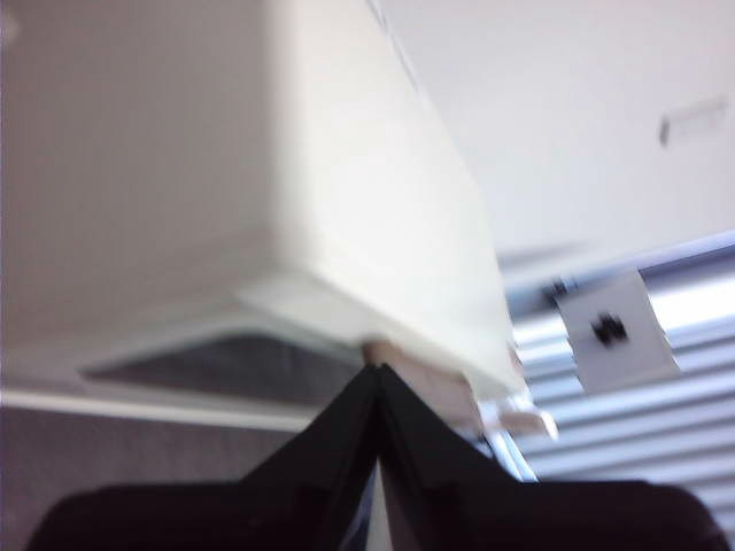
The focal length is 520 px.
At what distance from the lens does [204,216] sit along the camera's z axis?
0.454ft

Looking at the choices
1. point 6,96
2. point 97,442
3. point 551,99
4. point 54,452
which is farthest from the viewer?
point 551,99

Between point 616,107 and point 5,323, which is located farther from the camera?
point 616,107

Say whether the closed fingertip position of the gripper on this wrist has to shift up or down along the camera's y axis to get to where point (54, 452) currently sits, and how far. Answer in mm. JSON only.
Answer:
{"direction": "down", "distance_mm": 61}

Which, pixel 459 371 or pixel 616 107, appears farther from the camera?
pixel 616 107

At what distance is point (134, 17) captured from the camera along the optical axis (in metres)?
0.181

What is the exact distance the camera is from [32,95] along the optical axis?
0.191 meters

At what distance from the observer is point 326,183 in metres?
0.155

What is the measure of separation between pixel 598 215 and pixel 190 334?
1.099 m

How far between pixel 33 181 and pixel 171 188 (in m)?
0.061

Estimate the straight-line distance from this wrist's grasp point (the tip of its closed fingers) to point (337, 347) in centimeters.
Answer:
7.6

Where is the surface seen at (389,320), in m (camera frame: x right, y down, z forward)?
(0.005, 0.016, 0.182)

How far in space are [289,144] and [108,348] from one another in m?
0.085

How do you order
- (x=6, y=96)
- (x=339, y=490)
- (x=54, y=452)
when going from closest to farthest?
(x=339, y=490) → (x=6, y=96) → (x=54, y=452)

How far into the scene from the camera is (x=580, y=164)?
908 mm

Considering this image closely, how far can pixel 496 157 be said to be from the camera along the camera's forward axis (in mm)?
841

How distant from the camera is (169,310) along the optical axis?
0.140m

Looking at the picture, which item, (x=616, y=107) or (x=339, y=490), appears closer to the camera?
(x=339, y=490)

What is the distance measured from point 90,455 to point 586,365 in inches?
47.45

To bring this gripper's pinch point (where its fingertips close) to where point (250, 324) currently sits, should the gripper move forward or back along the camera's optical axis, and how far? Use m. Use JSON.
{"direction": "forward", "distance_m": 0.037}

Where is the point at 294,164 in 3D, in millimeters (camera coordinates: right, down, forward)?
(-22, -30, 139)

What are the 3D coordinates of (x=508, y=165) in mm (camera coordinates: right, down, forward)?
(220, -185, 871)

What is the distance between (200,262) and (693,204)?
125.8cm

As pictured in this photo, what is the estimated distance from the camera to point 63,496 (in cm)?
26.7

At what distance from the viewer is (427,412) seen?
0.334 feet

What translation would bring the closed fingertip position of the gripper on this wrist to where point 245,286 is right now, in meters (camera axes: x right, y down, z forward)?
(-0.035, -0.027, 0.011)
